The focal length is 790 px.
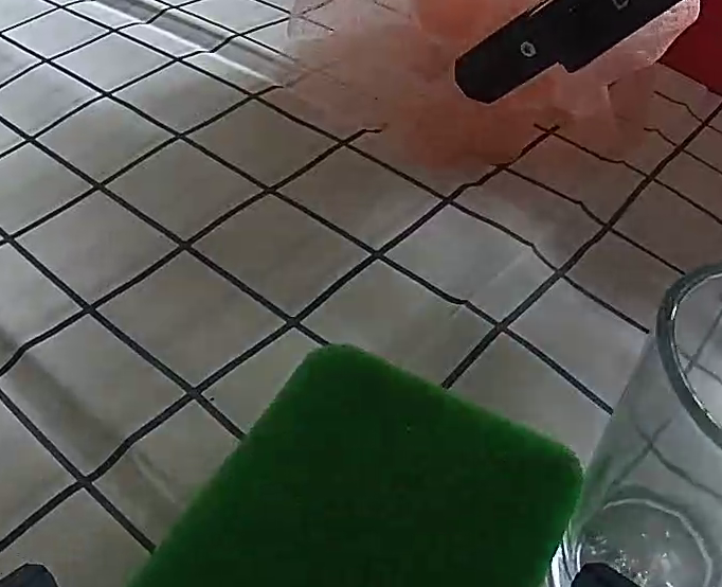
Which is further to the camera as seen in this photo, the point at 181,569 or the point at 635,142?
the point at 635,142

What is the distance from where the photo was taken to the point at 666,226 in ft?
0.883

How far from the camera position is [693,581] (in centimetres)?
13.6

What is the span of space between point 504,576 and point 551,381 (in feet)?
0.279

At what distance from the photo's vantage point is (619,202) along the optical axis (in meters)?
0.276

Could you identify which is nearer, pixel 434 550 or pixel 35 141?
pixel 434 550

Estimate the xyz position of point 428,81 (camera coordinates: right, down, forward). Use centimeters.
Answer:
(2.3, -7.3, 26.3)

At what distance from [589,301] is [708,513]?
0.123 meters

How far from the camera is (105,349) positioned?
20.7 centimetres

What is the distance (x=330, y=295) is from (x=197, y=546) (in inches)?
4.14

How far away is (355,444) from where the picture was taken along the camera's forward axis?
6.08 inches

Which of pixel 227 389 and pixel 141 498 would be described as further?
pixel 227 389

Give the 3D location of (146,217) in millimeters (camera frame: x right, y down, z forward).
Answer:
(-68, -25, 248)

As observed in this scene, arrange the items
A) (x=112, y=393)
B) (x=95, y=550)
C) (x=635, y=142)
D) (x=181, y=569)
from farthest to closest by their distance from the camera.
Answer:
(x=635, y=142)
(x=112, y=393)
(x=95, y=550)
(x=181, y=569)

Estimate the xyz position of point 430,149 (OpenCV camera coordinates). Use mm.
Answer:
(25, -52, 285)

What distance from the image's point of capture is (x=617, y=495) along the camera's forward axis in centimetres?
14.3

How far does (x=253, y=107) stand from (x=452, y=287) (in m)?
0.114

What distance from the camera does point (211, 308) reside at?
0.727 feet

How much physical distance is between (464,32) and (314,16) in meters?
0.088

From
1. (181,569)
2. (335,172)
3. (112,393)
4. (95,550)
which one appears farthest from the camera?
(335,172)

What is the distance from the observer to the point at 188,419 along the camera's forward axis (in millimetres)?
194

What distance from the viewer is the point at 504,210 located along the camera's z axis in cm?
26.4

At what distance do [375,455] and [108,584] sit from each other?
0.067 metres
